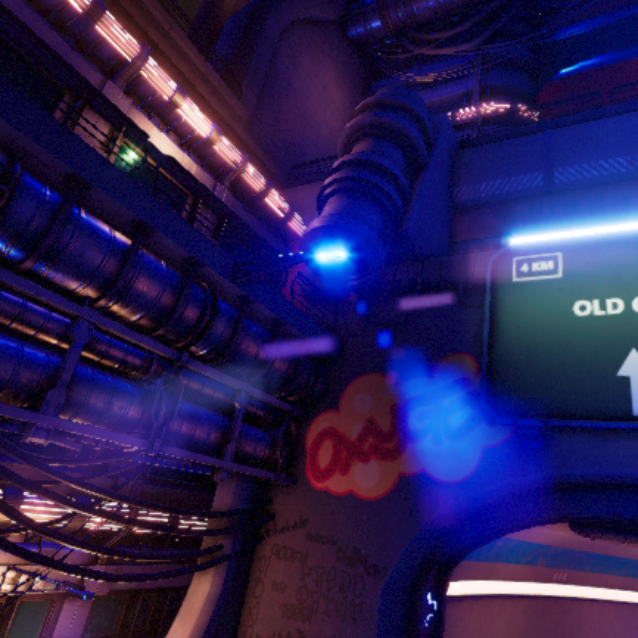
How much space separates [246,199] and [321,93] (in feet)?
50.5

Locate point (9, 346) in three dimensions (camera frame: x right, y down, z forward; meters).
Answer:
(-5.60, 0.52, 9.38)

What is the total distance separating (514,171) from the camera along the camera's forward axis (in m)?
18.0

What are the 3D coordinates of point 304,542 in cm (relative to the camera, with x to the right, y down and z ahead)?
(-37, 692, 1467)

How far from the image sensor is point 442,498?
13.0m

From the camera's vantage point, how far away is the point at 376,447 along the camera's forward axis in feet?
48.2

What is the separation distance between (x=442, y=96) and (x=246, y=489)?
30.7m

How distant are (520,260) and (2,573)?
639 inches

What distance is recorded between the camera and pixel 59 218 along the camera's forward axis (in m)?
9.23

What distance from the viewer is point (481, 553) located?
1925 cm

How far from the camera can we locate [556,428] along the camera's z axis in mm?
12115

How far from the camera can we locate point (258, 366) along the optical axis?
46.1ft

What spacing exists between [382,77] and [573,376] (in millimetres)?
33998

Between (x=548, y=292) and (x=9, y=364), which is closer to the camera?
(x=9, y=364)

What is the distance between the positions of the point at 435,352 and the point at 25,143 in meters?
11.5

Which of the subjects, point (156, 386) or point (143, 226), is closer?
point (143, 226)

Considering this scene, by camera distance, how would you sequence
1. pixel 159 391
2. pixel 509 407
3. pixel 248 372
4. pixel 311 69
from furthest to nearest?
pixel 311 69, pixel 248 372, pixel 509 407, pixel 159 391

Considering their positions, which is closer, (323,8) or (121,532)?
(121,532)

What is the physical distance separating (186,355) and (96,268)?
3089 millimetres

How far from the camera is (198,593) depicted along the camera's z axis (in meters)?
13.9

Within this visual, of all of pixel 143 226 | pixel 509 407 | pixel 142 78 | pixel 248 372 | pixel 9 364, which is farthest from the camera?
pixel 142 78

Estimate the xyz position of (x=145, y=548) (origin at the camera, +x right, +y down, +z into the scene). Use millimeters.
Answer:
(-5558, 7514, 16134)

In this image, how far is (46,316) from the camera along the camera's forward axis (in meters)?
10.6
